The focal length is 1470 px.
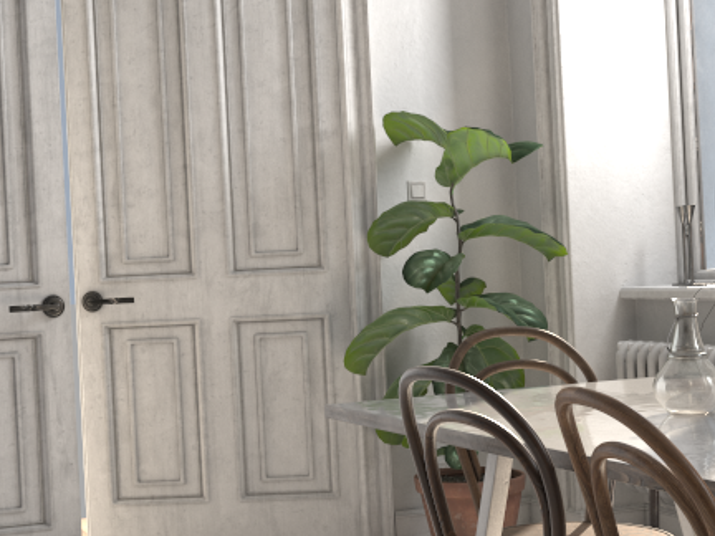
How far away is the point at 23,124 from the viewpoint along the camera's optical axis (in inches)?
200

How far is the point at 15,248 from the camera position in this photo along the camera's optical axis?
506 cm

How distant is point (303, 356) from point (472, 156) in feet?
3.32

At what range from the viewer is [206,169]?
554 cm

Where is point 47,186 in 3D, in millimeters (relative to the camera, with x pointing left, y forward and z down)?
(1092, 5091, -289)

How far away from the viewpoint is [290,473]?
5573 mm

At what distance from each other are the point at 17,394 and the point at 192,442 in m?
0.79

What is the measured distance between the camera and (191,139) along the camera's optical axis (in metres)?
5.53

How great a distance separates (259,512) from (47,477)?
2.87ft

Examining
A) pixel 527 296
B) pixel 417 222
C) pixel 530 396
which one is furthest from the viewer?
pixel 527 296

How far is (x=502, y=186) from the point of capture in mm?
5809

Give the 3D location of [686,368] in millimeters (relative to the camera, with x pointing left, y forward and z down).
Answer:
(-613, 2839, 188)

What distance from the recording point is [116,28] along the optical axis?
5549 mm

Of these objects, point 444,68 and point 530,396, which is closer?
point 530,396

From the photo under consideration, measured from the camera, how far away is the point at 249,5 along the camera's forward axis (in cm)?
556

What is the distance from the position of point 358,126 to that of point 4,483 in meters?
1.86

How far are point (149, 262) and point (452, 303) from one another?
3.79ft

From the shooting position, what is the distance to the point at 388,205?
5607 mm

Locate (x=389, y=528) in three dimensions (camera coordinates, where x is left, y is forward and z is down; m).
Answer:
(-0.12, 5.55, 0.98)

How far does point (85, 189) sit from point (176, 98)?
1.61ft

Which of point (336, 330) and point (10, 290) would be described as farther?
point (336, 330)

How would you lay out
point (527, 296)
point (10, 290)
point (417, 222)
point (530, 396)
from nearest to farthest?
point (530, 396)
point (10, 290)
point (417, 222)
point (527, 296)

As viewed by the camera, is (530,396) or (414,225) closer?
(530,396)
